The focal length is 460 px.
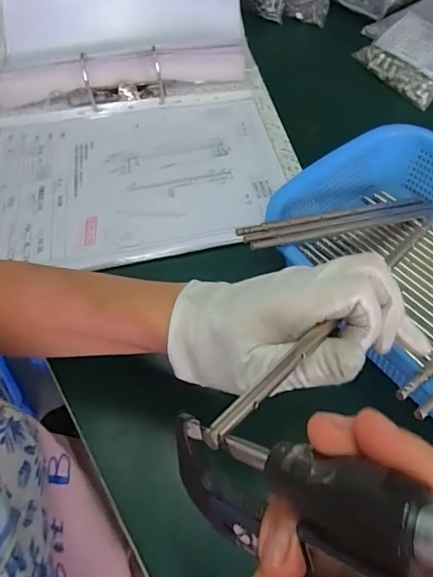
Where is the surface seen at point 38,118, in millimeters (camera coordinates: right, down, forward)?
(-201, -199, 523)

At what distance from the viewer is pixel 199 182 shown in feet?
1.568

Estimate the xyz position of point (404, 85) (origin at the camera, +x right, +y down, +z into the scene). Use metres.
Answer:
(0.240, -0.259, 0.531)

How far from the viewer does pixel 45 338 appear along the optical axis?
0.326 meters

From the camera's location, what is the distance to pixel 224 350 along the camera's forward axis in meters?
0.254

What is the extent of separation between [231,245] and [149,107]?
0.219 m

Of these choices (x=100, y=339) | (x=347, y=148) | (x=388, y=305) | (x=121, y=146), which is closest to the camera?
(x=388, y=305)

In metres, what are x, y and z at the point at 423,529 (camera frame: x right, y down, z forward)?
(0.054, 0.060, 0.127)

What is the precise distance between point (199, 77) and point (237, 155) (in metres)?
0.135

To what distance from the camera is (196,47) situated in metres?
0.530

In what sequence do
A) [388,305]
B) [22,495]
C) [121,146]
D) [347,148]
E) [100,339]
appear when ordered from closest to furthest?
1. [388,305]
2. [22,495]
3. [100,339]
4. [347,148]
5. [121,146]

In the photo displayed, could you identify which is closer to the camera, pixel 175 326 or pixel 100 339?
pixel 175 326

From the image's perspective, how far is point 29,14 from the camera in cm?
53.8

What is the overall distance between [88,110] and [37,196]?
0.130 m

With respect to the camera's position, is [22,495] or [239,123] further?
[239,123]

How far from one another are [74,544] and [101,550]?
2.7cm

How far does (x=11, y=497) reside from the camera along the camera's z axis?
26.3 centimetres

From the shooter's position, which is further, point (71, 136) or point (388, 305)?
point (71, 136)

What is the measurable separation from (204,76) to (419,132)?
0.916 feet

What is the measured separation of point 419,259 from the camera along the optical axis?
16.12 inches

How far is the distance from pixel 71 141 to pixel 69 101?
6.0 cm

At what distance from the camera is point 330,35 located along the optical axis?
627 mm

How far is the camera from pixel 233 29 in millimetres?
544
